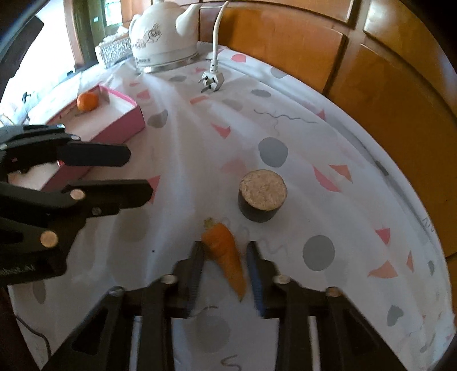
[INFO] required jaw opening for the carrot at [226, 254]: 0.7 inches.
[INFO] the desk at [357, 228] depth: 4.7 inches.
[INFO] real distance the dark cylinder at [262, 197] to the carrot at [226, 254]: 1.8 inches.
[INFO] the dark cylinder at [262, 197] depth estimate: 4.8 inches.
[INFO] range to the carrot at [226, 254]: 4.5 inches.
